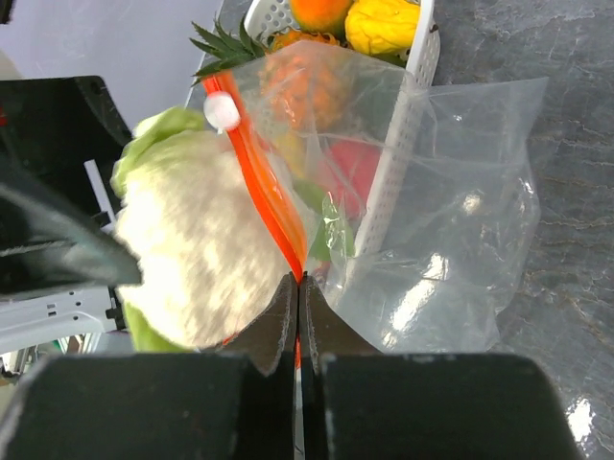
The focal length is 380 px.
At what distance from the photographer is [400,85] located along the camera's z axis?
34.4 centimetres

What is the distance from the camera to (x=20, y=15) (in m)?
0.525

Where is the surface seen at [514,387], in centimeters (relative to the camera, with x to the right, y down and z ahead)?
(1.8, 1.3, 3.2)

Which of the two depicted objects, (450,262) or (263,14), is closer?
(450,262)

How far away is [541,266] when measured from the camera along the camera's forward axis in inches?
12.30

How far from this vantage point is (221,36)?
1.329ft

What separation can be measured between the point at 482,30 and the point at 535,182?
155 mm

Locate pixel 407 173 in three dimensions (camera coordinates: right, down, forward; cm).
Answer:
(10.0, -5.6, 36.7)

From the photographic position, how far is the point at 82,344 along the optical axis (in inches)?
36.52

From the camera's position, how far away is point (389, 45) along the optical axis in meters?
0.361

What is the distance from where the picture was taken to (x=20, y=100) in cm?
19.6

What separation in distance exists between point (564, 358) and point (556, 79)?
9.10 inches

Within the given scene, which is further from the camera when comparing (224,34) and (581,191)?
(224,34)

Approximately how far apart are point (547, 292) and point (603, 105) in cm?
15.4

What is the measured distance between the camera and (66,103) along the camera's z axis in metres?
0.219

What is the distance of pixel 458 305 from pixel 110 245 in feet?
0.986

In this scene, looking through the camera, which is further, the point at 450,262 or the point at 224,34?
the point at 224,34

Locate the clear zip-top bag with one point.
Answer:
(451, 211)
